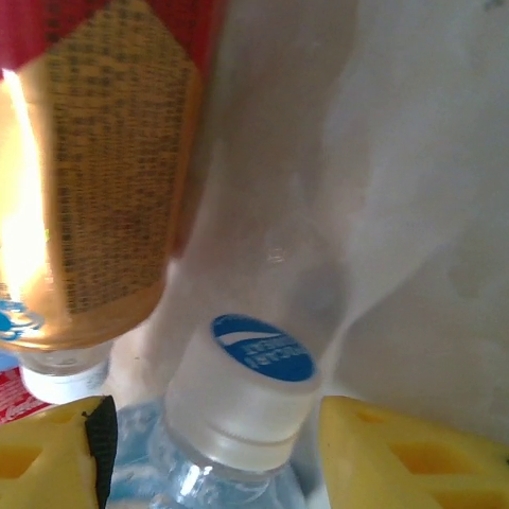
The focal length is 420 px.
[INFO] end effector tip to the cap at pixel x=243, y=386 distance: 1.2 cm
